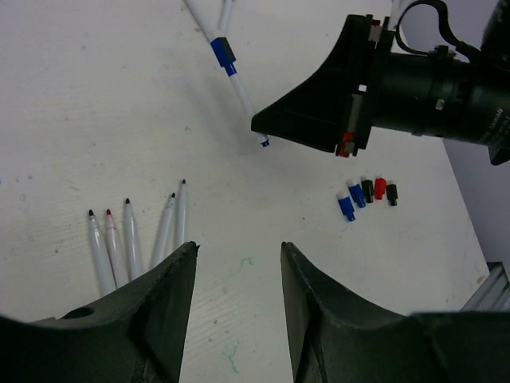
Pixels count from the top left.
[request] Distance of the thin white pen at <131, 238> from the gripper fingertips?
[reply] 147 mm
